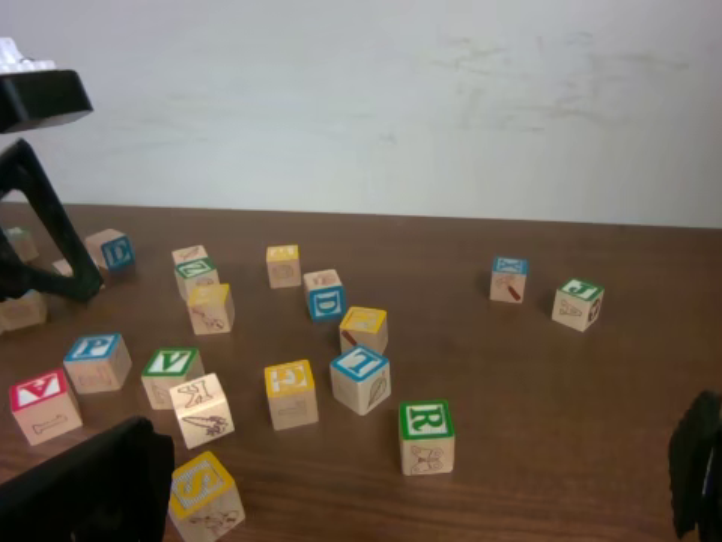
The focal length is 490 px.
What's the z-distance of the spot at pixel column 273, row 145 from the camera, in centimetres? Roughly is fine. 63 centimetres
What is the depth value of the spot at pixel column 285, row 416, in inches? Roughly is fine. 13 inches
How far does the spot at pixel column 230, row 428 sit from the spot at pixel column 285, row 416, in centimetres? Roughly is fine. 4 centimetres
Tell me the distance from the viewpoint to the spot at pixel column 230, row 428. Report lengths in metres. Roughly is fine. 0.33 metres
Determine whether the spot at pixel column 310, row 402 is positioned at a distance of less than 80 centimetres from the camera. yes
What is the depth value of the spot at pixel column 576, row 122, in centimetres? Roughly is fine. 54 centimetres
